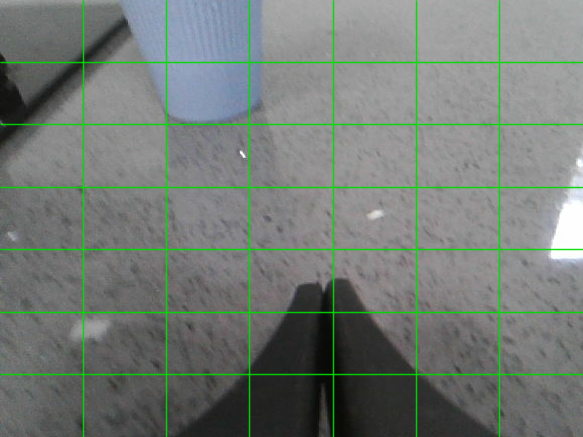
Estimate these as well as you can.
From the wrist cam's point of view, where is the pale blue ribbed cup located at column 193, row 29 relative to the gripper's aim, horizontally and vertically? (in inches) 2.4 to the left, 2.3 up
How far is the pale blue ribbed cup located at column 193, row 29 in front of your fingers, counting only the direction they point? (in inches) 5.6
